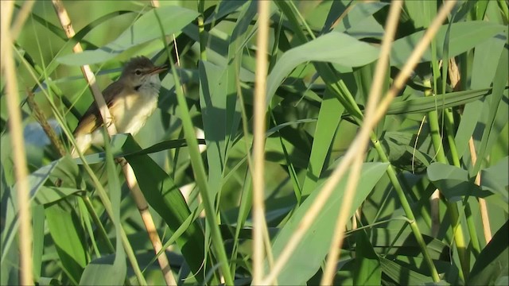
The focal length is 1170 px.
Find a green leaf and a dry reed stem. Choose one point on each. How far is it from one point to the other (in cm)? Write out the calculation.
Green leaf: at (169, 206), depth: about 93.3 cm
Dry reed stem: at (480, 199), depth: about 96.9 cm
Gap across the image: about 25.5 cm
Depth gap = 96.9 - 93.3 = 3.6 cm
Straight-line distance = sqrt(gap across the image^2 + depth gap^2) = sqrt(25.5^2 + 3.6^2) = 25.8 cm
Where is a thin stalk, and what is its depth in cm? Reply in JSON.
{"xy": [444, 160], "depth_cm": 92.6}
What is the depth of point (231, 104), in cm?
90.2
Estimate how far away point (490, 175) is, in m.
0.789
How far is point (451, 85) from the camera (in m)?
1.004
